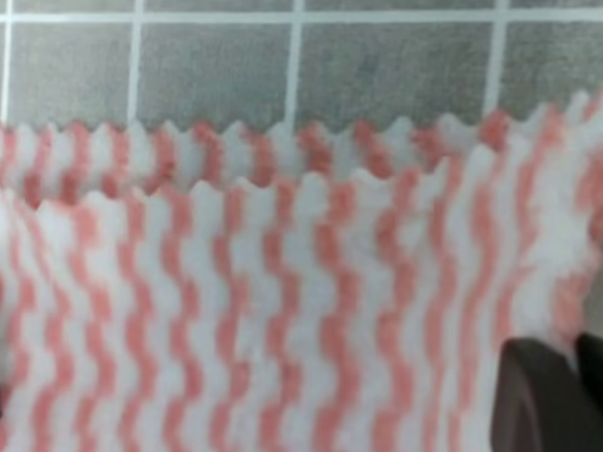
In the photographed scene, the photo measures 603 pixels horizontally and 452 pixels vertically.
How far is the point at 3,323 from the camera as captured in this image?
202mm

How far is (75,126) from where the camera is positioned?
0.696ft

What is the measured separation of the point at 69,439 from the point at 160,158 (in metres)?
0.076

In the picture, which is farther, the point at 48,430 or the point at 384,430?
the point at 48,430

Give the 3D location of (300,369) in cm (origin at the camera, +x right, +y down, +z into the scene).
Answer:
(0.0, 3.1, 16.1)

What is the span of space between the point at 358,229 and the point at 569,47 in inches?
2.25

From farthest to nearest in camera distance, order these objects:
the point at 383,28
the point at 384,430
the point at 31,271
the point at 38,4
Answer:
the point at 38,4
the point at 31,271
the point at 383,28
the point at 384,430

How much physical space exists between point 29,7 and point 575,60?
0.153 metres

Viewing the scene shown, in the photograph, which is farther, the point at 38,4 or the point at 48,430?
the point at 38,4

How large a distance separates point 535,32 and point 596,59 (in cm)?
1.4

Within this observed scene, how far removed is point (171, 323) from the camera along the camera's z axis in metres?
0.177

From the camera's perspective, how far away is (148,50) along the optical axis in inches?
7.96

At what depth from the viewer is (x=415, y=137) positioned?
0.163 meters

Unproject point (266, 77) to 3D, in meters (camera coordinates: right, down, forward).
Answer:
(-0.009, -0.037, 0.187)

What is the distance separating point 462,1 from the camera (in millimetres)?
167

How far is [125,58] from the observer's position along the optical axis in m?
0.205

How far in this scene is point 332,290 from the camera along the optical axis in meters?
0.159

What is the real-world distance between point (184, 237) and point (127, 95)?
53mm

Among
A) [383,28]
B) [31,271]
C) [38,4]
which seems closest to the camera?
[383,28]

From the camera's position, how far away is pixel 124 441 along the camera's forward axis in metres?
0.179

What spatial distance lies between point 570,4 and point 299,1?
0.062m

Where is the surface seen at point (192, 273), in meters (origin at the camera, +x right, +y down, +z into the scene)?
(-0.026, 0.011, 0.175)
